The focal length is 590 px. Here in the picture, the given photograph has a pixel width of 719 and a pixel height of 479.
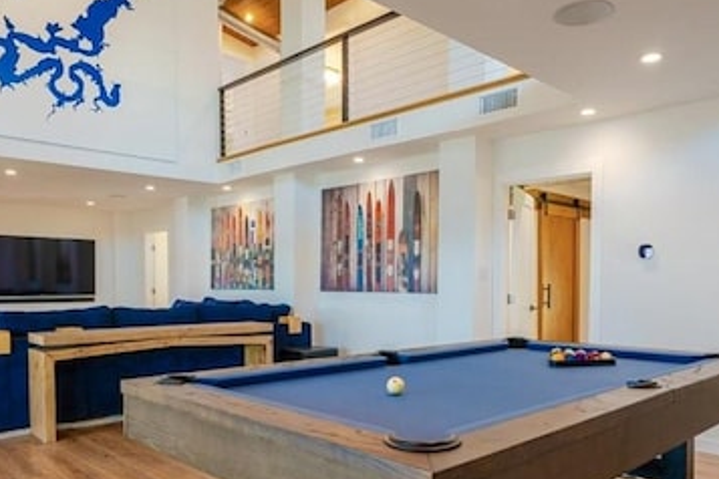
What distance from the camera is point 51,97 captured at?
678cm

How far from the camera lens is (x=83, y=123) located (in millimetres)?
7015

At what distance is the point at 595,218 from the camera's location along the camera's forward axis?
487cm

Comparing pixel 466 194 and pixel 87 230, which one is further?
pixel 87 230

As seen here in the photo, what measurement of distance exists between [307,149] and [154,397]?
5069 millimetres

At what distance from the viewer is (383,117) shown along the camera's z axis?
5.87 meters

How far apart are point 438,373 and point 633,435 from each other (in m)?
0.97

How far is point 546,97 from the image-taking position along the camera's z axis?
463 centimetres

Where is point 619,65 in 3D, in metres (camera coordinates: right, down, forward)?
(1.58, -1.04, 3.73)

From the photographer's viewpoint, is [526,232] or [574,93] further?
[526,232]

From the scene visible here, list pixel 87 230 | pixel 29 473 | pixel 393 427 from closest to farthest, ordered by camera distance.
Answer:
pixel 393 427 → pixel 29 473 → pixel 87 230

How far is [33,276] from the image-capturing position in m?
9.92

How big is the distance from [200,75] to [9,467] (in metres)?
5.76

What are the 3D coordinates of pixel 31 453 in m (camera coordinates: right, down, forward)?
(-2.36, 1.55, 4.12)

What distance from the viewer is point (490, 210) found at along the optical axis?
220 inches

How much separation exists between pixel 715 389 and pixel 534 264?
388 centimetres

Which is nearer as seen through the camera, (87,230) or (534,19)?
(534,19)

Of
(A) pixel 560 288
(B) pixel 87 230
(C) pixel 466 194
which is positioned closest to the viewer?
(C) pixel 466 194

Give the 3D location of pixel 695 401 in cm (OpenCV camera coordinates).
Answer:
(120, 58, 206)

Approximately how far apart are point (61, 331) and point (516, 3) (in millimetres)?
3892

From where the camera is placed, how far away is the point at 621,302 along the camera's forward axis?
185 inches

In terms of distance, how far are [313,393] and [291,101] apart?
20.9 ft

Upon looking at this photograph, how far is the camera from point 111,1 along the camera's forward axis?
24.2 feet
